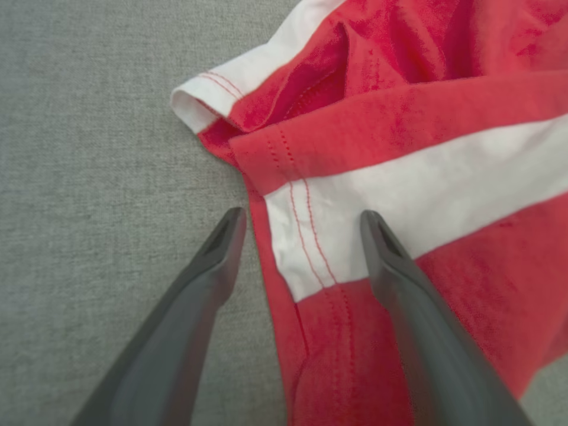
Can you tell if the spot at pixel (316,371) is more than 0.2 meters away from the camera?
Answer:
No.
